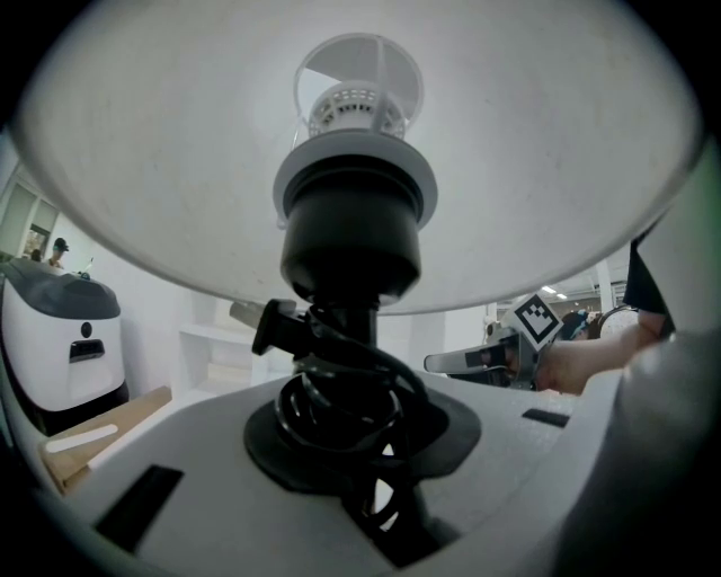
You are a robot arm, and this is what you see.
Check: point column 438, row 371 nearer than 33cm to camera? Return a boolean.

true

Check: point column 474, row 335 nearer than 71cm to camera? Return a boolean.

false

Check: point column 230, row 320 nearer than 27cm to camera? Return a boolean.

false

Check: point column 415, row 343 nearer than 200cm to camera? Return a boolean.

true

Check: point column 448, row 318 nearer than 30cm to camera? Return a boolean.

false

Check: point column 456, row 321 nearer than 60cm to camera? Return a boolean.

false

